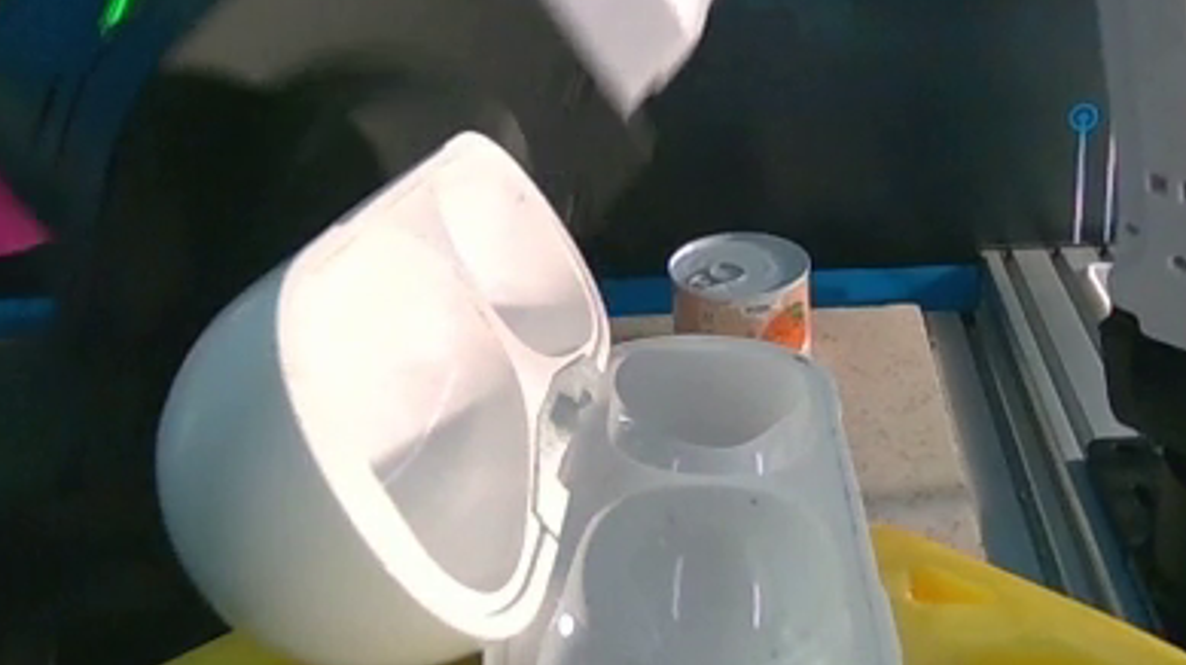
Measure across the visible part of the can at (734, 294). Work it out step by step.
Physical span ≈ 7.0 cm
Endpoints: (675, 294), (809, 294)
Span in the image = 809 − 675 = 134 px
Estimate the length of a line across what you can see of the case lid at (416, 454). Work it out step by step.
Physical span ≈ 2.1 cm
Endpoints: (282, 270), (533, 616)
Span in the image = √((533 − 282)² + (616 − 270)²) = 427 px
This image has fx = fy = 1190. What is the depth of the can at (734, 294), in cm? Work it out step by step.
Depth = focal length × physical span / span in the image = 1190 × 7.0 / 134 = 62.2 cm
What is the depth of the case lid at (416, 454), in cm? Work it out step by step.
Depth = focal length × physical span / span in the image = 1190 × 2.1 / 427 = 5.9 cm
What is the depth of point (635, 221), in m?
0.766
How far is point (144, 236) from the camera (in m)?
0.124
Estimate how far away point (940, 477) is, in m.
0.555
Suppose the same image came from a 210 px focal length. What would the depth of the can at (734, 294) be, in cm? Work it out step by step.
Depth = focal length × physical span / span in the image = 210 × 7.0 / 134 = 11.0 cm
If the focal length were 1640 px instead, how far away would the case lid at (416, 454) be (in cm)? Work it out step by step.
Depth = focal length × physical span / span in the image = 1640 × 2.1 / 427 = 8.1 cm
